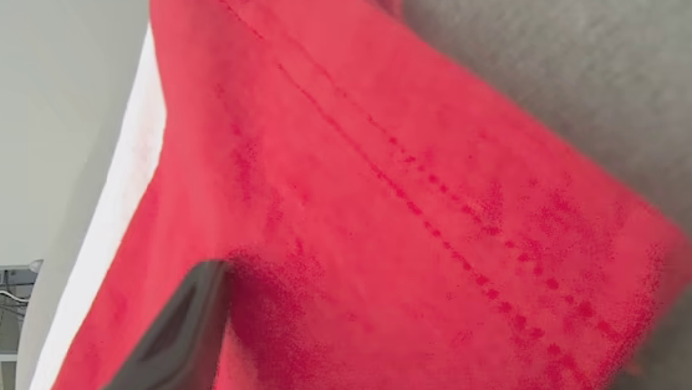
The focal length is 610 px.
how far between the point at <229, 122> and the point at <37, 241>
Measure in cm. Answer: 104.5
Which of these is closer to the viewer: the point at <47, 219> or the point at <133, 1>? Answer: point at <133, 1>
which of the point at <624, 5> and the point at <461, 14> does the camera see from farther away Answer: point at <461, 14>
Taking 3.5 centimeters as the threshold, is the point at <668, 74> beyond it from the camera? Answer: Yes
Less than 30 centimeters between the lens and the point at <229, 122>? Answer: Yes
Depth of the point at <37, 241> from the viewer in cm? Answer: 105.6
